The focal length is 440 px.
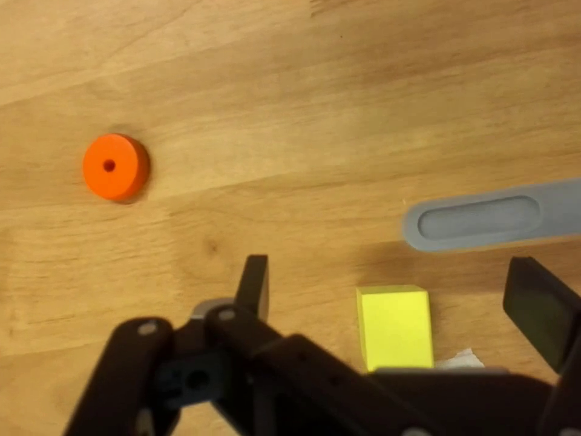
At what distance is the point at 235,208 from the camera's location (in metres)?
0.241

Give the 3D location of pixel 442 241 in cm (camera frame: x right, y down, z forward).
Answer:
(5.6, 0.9, 16.2)

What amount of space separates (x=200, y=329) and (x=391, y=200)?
135 mm

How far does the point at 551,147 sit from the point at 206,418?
223mm

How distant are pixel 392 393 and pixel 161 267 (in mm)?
194

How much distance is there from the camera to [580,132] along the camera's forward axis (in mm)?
200

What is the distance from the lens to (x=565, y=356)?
125mm

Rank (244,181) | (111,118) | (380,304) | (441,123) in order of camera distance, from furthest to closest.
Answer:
(111,118)
(244,181)
(441,123)
(380,304)

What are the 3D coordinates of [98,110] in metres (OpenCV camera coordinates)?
(-0.112, -0.063, 0.263)

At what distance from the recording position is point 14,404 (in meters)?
0.275

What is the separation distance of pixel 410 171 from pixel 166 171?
133 mm

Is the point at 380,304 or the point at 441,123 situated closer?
the point at 380,304

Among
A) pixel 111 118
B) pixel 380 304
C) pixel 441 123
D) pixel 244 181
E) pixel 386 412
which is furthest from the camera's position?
pixel 111 118

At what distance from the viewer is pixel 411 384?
9.0 cm

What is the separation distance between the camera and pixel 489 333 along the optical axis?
209mm

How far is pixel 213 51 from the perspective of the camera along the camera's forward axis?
246 mm

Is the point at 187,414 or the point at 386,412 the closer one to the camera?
the point at 386,412

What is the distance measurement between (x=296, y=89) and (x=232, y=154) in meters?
0.048

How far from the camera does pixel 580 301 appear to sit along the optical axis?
0.124 metres

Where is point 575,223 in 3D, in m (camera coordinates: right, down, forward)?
(0.097, 0.002, 0.148)

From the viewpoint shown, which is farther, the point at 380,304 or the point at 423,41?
the point at 423,41

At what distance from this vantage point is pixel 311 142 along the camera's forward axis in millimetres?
231

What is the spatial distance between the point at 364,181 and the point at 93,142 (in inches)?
5.98
